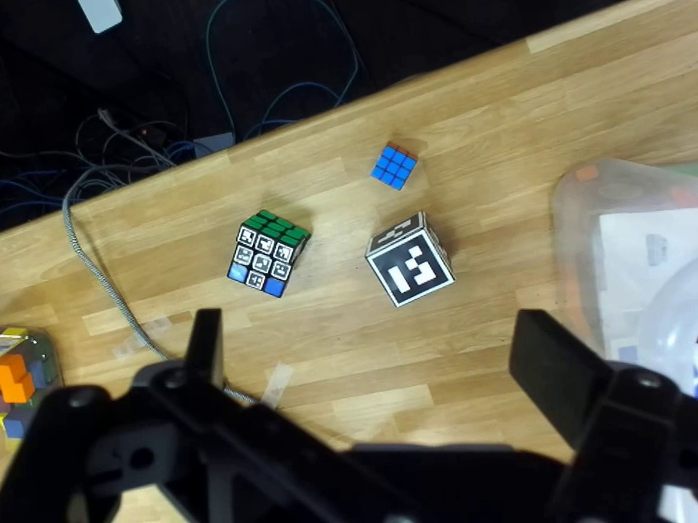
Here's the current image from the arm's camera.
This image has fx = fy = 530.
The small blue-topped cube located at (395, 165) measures 3.1 centimetres across.
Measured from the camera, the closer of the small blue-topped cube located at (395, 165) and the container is the container.
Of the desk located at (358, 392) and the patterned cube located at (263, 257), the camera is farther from the desk.
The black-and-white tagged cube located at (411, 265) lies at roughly 46.3 centimetres from the camera.
